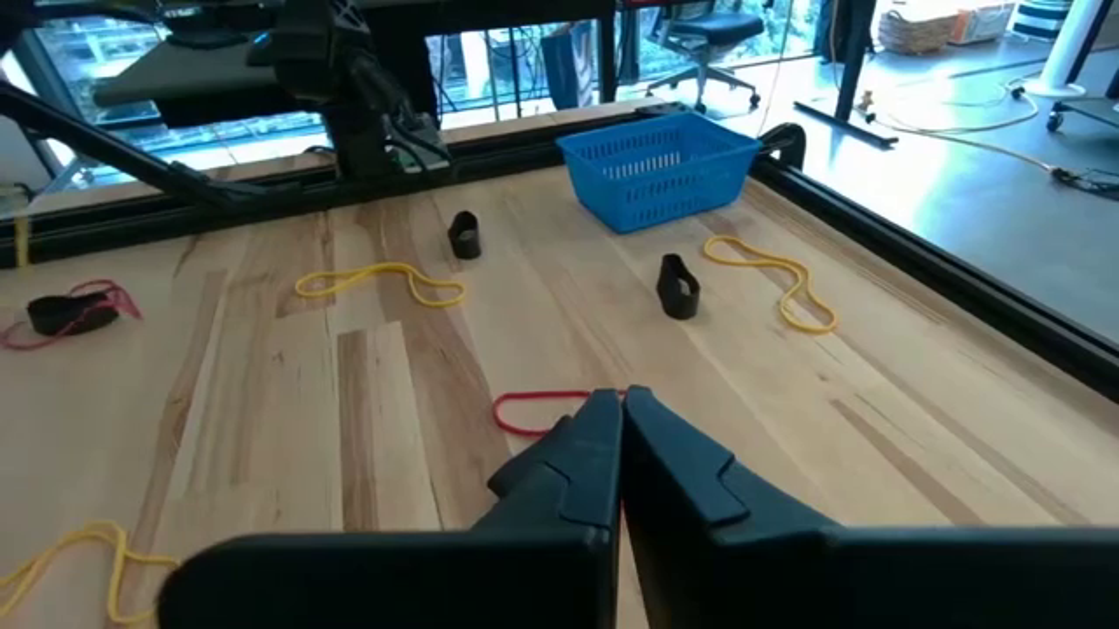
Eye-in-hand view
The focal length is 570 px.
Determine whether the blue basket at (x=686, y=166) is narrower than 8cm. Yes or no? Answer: No
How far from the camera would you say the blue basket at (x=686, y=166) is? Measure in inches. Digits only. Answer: 18.5
